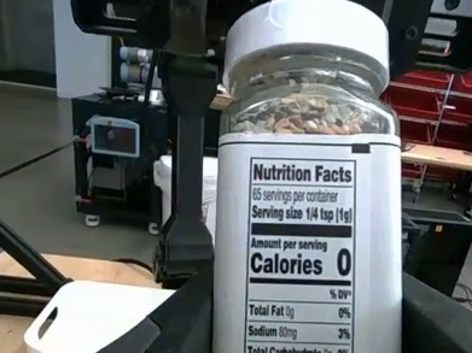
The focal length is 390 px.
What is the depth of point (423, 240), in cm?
243.2
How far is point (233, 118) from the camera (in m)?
0.092
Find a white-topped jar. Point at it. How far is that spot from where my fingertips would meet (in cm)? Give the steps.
Where the fingertips would meet: at (302, 285), depth ~ 10.9 cm
White-topped jar: at (307, 311), depth ~ 8.2 cm
Forward = object depth - fingertip depth = 8.2 - 10.9 = -2.7 cm
Right of the fingertips ~ -0.2 cm
Down from the fingertips ~ 0.1 cm
Distance = sqrt(forward**2 + right**2 + down**2) = sqrt((-2.7)**2 + (-0.2)**2 + 0.1**2) = 2.7 cm
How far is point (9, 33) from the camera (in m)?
4.938
